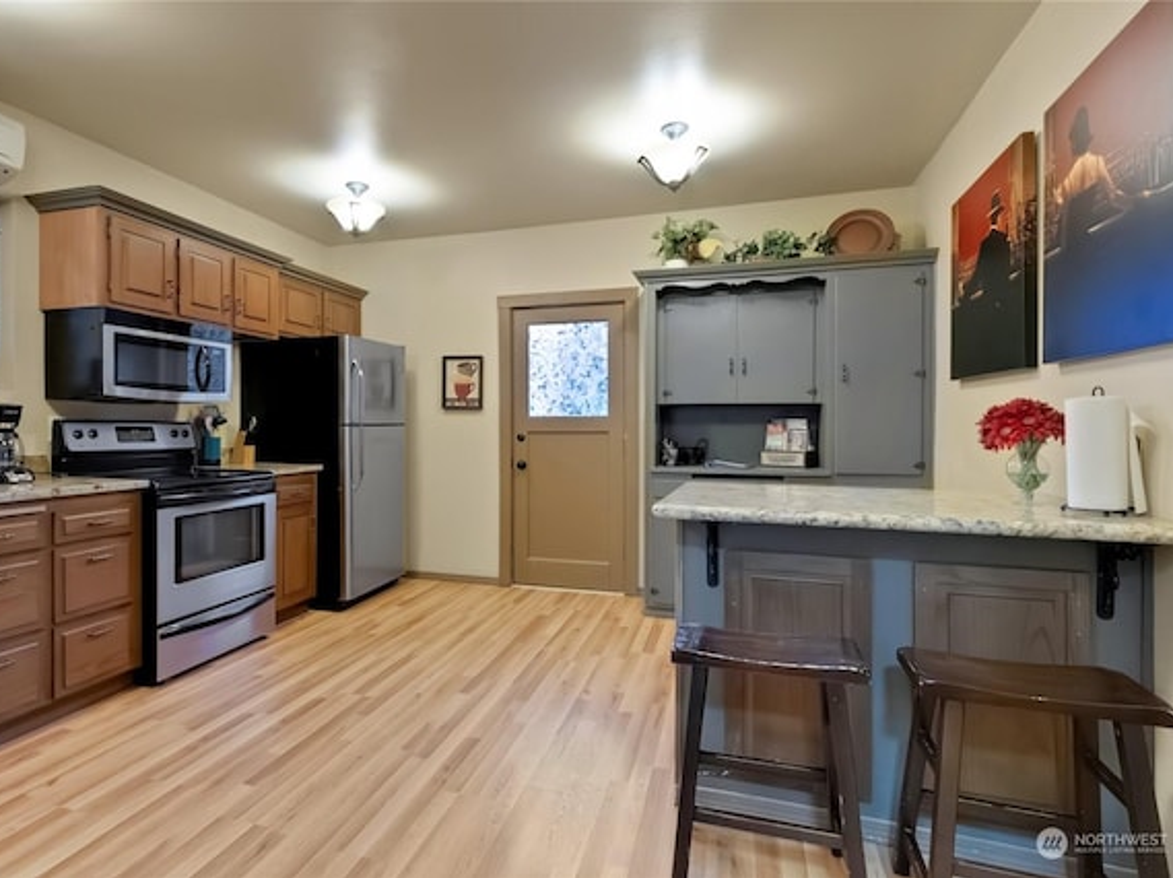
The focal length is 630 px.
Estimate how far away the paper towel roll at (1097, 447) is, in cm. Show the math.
Opposite edges: (1098, 394), (1099, 512)
True span ≈ 28.5 cm
Span in the image = √((1099 − 1098)² + (512 − 394)²) = 118 px
Depth = focal length × true span ÷ span in the image = 630 × 28.5 ÷ 118 = 152.2 cm
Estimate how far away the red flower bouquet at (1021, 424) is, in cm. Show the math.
Opposite edges: (977, 430), (1064, 416)
True span ≈ 23.7 cm
Span in the image = √((1064 − 977)² + (430 − 416)²) = 88 px
Depth = focal length × true span ÷ span in the image = 630 × 23.7 ÷ 88 = 169.7 cm
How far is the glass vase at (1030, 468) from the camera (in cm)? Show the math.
Opposite edges: (1027, 441), (1027, 502)
True span ≈ 16.8 cm
Span in the image = 502 − 441 = 61 px
Depth = focal length × true span ÷ span in the image = 630 × 16.8 ÷ 61 = 173.5 cm
